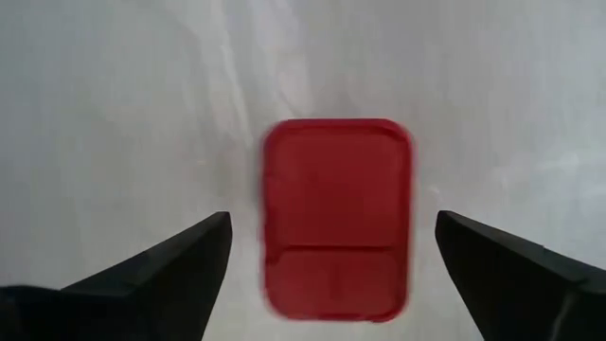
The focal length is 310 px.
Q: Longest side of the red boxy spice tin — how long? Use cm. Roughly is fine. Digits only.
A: 7
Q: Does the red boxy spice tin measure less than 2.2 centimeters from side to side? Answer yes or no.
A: no
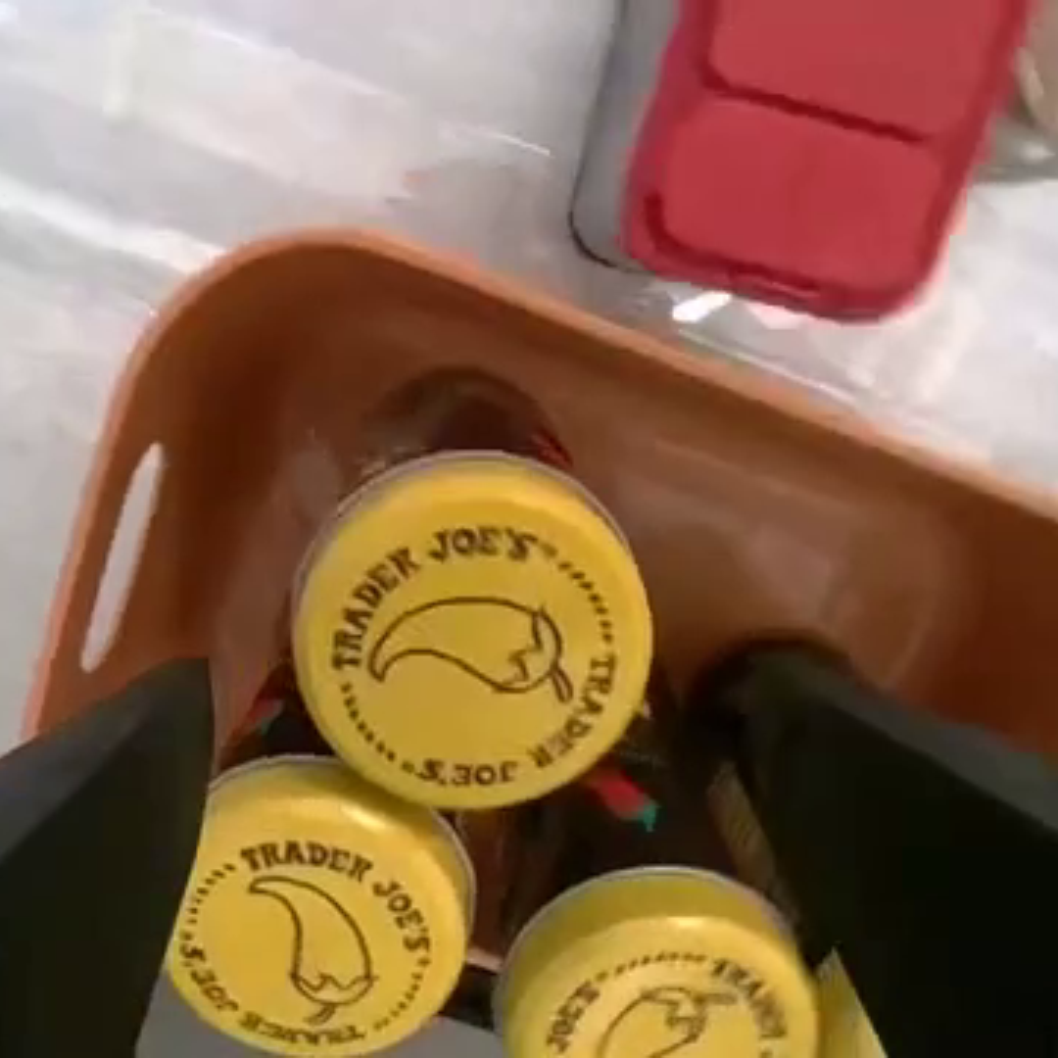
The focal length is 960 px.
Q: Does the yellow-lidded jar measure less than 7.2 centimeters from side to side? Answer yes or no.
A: yes
